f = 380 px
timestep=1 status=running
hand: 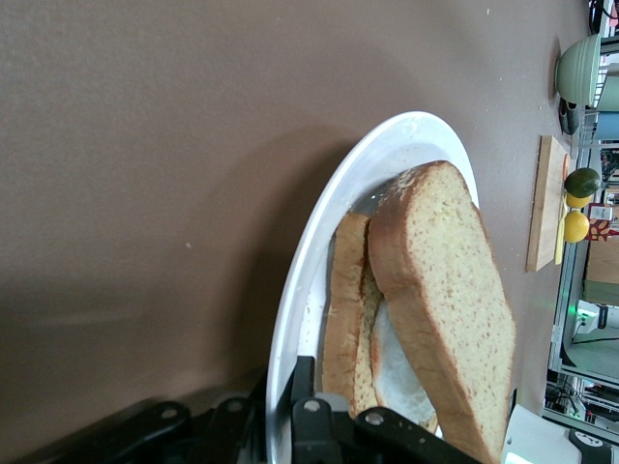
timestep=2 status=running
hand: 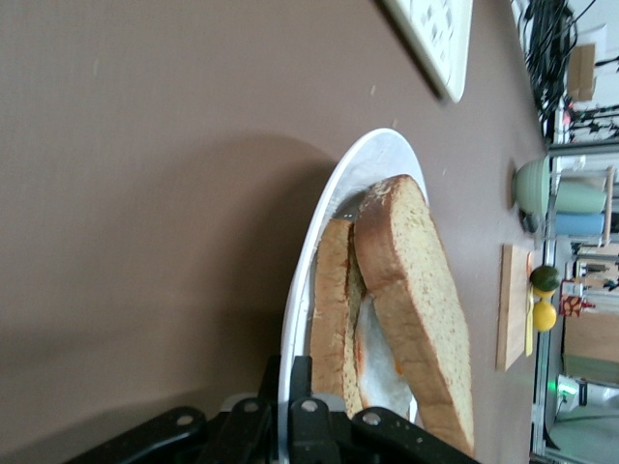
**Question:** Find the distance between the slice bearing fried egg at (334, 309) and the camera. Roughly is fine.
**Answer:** Roughly 7 inches

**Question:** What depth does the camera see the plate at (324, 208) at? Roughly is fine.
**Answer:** Roughly 5 inches

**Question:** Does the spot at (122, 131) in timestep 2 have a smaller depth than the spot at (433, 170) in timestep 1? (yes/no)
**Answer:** Yes

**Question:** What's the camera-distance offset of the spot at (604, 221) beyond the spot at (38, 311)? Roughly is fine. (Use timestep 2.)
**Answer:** Roughly 34 inches

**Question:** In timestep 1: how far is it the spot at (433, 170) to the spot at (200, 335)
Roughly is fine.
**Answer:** Roughly 5 inches

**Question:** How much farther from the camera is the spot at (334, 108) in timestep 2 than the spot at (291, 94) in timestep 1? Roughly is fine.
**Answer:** 3 inches

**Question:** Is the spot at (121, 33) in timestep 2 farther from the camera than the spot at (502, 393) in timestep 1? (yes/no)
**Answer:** No

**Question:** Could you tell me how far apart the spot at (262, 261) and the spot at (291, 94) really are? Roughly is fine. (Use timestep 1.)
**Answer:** Roughly 3 inches

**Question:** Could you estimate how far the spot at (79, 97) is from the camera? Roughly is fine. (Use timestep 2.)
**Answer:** Roughly 5 inches

